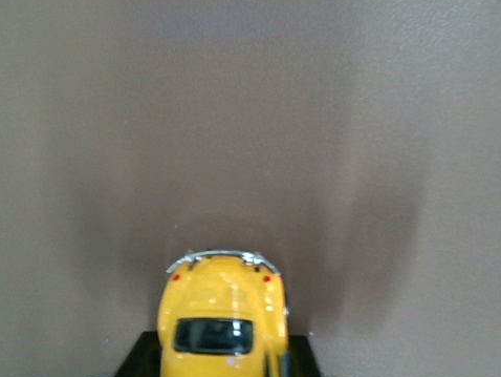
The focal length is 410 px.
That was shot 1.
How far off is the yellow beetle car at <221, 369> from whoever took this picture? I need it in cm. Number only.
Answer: 12.5
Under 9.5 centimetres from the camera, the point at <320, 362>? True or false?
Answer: False
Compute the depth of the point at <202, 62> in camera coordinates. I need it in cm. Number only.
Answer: 14.8
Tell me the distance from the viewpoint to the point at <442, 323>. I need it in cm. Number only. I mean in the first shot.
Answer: 14.3
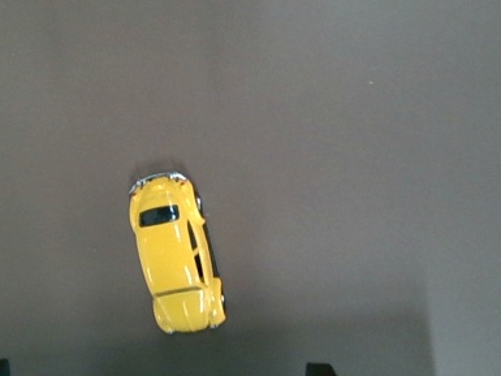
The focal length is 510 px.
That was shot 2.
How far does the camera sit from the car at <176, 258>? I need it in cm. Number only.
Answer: 31.0
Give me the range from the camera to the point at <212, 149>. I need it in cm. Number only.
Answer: 32.8
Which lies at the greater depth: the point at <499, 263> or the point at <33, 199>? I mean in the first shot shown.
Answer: point at <33, 199>
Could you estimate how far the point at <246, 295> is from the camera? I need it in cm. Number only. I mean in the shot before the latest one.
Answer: 13.3
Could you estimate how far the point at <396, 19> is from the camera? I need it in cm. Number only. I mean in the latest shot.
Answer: 30.9
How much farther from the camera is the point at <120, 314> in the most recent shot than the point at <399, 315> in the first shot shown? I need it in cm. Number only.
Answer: 20.8
